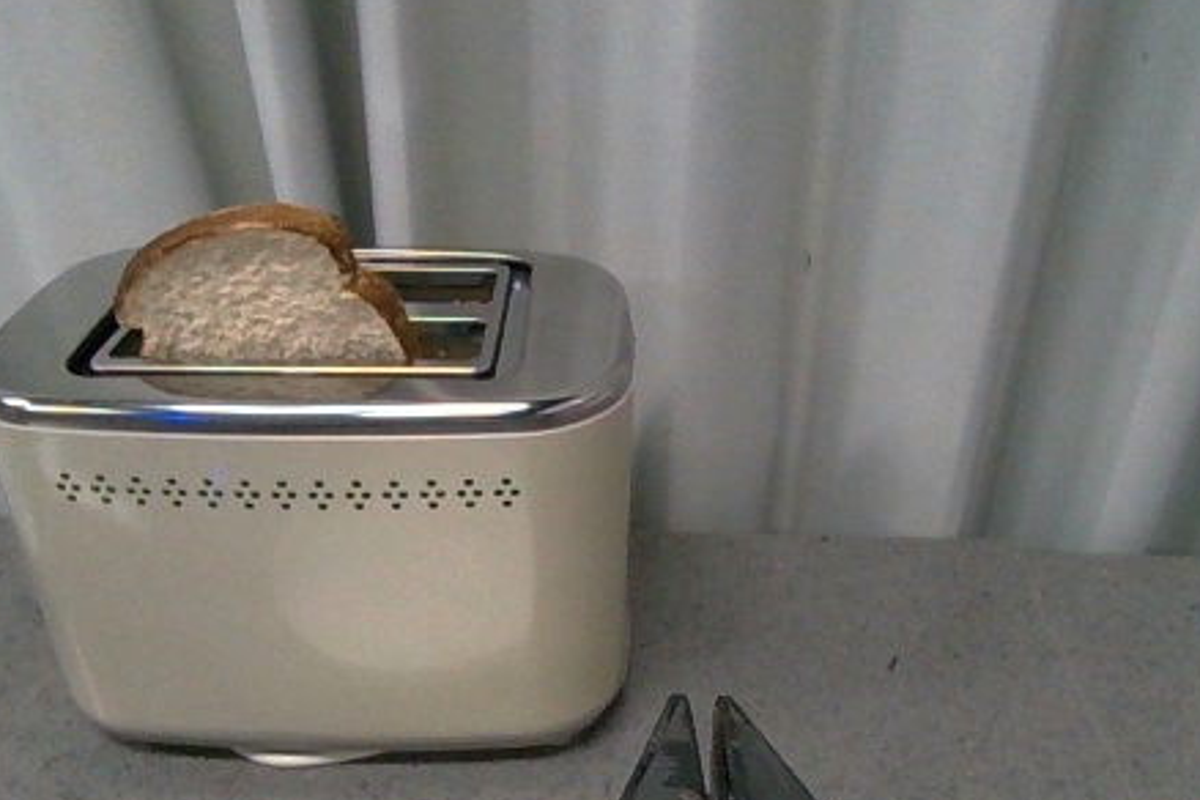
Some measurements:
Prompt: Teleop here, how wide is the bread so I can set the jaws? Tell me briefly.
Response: A grasp on the bread requires a jaw opening of about 0.060m.

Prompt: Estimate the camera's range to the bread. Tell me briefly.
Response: Along the camera's viewing axis, the bread is 0.391m out.

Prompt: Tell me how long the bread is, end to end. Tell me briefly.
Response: Tip to tip, the bread measures about 0.096m.

